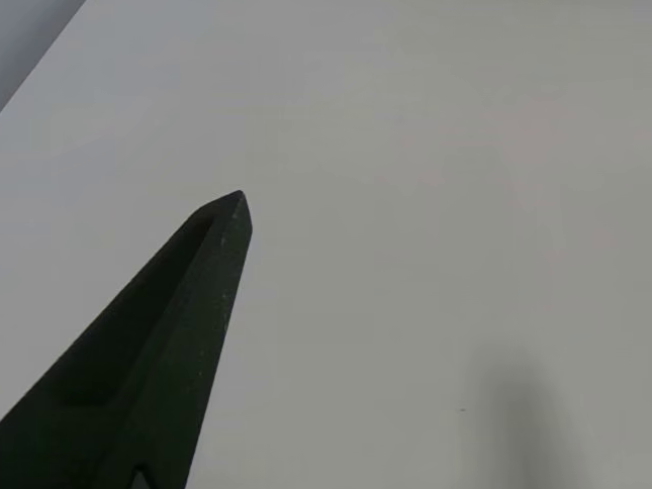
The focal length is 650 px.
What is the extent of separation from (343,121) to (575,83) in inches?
4.37

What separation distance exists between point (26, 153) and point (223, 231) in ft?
0.872

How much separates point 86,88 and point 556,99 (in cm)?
24.9

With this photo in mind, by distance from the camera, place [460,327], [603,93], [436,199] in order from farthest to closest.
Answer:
[603,93] → [436,199] → [460,327]

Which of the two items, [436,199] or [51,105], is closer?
[436,199]

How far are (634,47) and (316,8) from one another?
0.607ft

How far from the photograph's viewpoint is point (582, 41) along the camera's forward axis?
313mm

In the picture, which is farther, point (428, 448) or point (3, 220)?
point (3, 220)

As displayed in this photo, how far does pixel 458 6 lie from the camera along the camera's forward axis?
36.1 cm

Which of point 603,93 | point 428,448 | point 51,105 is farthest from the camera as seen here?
point 51,105

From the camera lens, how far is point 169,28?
0.407 metres

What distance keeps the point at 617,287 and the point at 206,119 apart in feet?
0.690

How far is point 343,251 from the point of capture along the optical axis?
0.249 meters

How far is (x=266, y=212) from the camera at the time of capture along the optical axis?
273 millimetres

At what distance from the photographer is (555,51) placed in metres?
0.312

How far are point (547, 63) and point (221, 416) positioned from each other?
0.220m

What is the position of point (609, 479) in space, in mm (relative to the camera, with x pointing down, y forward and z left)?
(64, 168, -77)

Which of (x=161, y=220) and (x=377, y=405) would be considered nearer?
(x=377, y=405)

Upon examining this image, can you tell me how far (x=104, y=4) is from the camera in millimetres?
447

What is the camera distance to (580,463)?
0.173 meters

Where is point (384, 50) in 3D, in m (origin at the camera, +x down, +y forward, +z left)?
(-0.103, 0.343, -0.032)

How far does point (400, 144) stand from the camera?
0.285 meters

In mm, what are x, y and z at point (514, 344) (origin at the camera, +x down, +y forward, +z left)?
(32, 204, -61)
